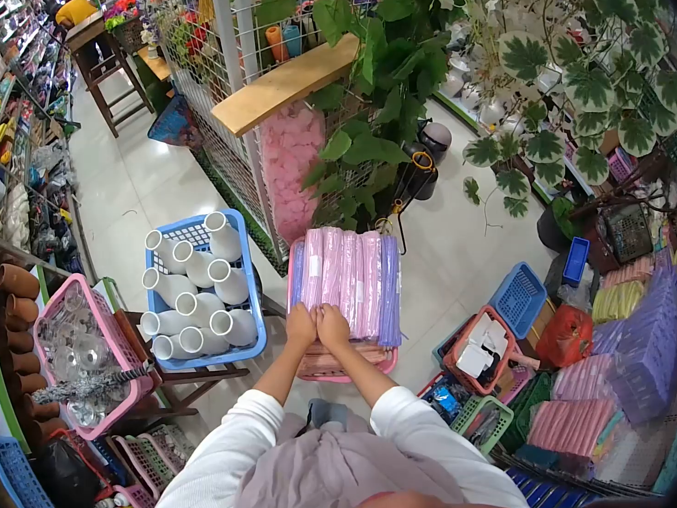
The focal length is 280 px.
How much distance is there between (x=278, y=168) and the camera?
634 mm

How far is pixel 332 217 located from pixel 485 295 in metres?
1.261

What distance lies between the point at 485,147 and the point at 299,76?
348 millimetres

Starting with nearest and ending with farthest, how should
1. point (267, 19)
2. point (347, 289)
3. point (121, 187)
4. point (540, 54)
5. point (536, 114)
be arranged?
point (540, 54) → point (267, 19) → point (536, 114) → point (347, 289) → point (121, 187)

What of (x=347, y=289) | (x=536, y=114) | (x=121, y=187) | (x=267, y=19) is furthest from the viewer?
(x=121, y=187)

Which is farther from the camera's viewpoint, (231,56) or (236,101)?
(236,101)

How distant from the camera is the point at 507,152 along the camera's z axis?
52.2 cm

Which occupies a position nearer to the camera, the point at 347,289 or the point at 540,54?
the point at 540,54

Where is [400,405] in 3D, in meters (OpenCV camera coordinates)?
(0.104, 0.241, 0.398)

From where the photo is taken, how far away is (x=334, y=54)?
459mm

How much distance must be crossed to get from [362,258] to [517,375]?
140.7 cm

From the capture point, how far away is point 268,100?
41.9 cm

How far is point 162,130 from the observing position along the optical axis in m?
1.041

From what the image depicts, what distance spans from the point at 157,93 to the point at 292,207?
1619 millimetres

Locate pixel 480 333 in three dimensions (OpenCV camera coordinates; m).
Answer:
(0.727, 0.404, 1.266)

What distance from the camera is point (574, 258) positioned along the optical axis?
55.51 inches

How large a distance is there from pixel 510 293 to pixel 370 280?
47.27 inches

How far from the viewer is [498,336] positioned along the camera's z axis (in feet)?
4.209

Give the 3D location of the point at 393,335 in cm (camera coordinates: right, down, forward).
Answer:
(15.2, 22.1, 74.1)

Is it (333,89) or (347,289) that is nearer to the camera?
(333,89)

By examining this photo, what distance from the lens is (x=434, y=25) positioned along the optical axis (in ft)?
1.292

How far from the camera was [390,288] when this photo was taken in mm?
756

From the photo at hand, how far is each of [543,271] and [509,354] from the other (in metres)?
0.853
